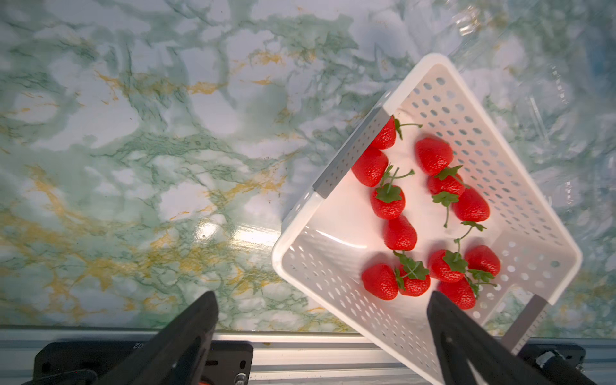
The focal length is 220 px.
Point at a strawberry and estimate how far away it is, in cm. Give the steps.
Position in the image: (379, 282)
Edges: (365, 288), (395, 278)
Apparent size = sqrt((395 - 365)^2 + (288 - 278)^2) = 32 px
Physical size ≈ 4.0 cm
Distance from the camera = focal length * physical size / apparent size = 220 * 4.0 / 32 = 27.5 cm
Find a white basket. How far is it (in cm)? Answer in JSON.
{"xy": [330, 243], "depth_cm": 26.5}
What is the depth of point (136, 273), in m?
0.221
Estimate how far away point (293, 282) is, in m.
0.173
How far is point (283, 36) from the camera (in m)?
0.225
